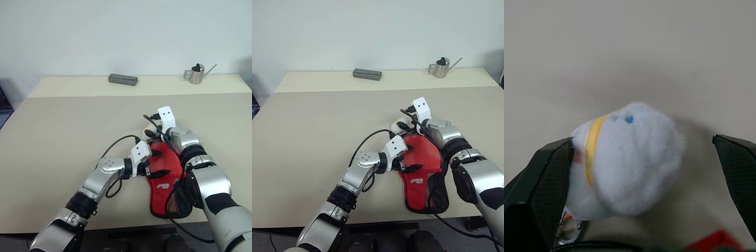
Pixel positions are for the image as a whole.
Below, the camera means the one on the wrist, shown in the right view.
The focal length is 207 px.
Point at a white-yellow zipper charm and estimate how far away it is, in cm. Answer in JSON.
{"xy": [627, 157], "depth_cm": 8.9}
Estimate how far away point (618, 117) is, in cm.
9.5
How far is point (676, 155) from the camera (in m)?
0.093
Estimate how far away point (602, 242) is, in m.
0.111
